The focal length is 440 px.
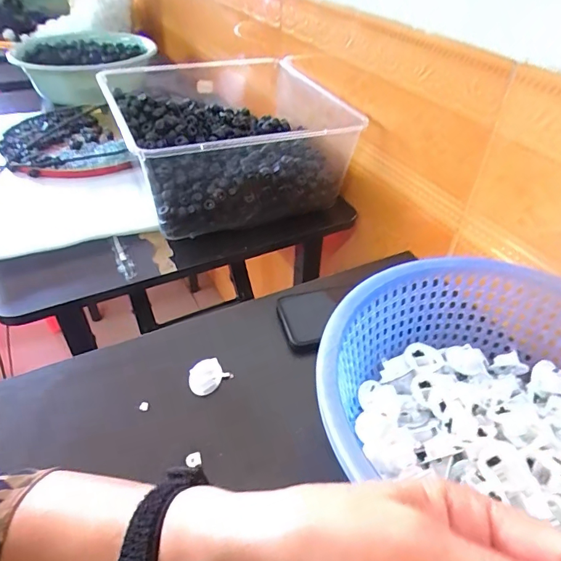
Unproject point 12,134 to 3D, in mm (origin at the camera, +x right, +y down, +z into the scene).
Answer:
(-454, -246, 751)

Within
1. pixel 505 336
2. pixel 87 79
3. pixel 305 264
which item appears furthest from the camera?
pixel 87 79

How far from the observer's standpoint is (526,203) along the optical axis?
43.7cm

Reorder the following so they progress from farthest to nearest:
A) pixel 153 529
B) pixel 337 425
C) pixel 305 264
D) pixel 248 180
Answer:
1. pixel 305 264
2. pixel 248 180
3. pixel 337 425
4. pixel 153 529

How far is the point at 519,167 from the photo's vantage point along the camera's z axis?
0.43 meters

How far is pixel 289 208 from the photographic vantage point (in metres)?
0.61

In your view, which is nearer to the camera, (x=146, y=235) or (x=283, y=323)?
(x=283, y=323)

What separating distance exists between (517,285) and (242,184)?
1.089ft

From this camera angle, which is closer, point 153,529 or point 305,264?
point 153,529

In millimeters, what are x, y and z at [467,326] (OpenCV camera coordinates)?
(186, 46, 443)

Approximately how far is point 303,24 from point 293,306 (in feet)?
1.47

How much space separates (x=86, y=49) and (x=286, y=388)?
2.727 ft

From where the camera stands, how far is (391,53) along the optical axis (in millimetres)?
527

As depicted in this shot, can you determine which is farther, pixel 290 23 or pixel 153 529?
pixel 290 23

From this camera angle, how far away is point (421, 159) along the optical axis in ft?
1.84

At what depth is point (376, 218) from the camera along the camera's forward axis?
26.46 inches

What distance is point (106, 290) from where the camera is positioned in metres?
0.53

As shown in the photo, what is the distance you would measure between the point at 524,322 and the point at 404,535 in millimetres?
344

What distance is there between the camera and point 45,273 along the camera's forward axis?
0.55 m

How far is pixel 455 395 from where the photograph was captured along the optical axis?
0.37 m

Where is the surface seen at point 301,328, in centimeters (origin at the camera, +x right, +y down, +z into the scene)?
(2.2, 5.1, 46.8)

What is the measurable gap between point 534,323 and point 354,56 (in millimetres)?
413

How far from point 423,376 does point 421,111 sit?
0.32 metres
